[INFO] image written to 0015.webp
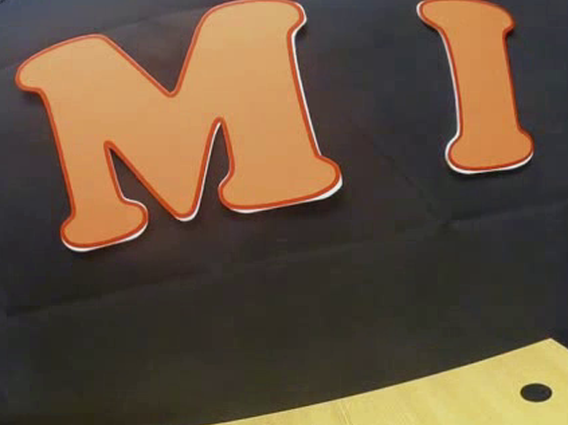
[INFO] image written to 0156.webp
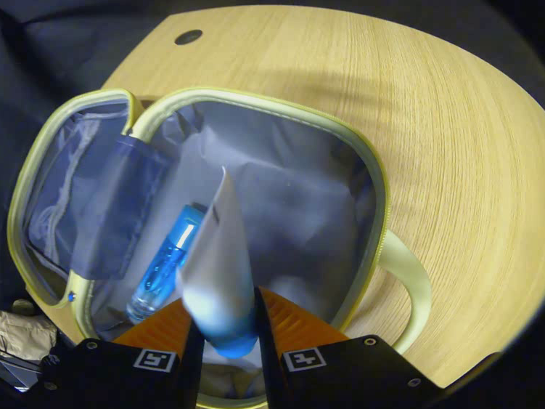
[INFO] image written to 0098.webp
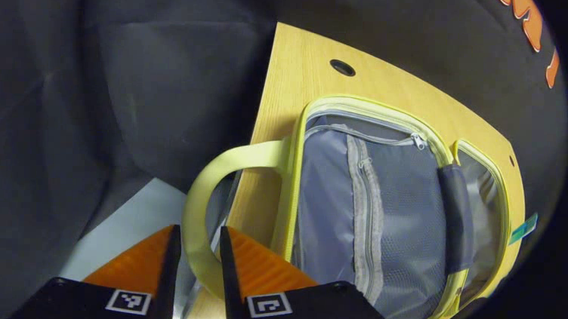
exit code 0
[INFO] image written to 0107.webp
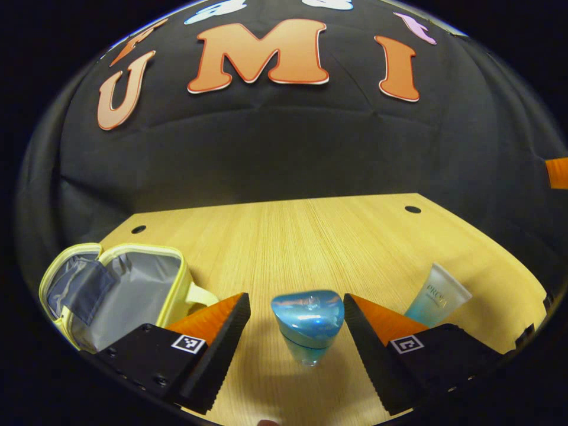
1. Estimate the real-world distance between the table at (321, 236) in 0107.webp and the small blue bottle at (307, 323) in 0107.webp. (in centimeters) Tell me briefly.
Approximately 31.1 centimeters.
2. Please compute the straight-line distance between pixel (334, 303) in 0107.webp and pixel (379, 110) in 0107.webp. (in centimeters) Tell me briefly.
~58.3 centimeters
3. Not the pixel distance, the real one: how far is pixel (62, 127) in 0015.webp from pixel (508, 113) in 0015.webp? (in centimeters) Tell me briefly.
58.2 centimeters or so.
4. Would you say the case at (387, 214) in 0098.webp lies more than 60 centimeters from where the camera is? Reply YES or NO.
NO.
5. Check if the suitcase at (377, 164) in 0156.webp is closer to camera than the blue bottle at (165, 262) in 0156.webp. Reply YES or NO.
YES.
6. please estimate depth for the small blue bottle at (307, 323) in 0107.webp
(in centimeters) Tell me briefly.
9.3 centimeters, roughly.
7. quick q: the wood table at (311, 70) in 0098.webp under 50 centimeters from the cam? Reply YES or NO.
YES.
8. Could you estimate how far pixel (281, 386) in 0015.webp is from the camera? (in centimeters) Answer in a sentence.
That's 60.5 centimeters.
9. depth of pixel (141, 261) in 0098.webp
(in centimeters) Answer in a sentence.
The camera is 8.6 centimeters from pixel (141, 261) in 0098.webp.
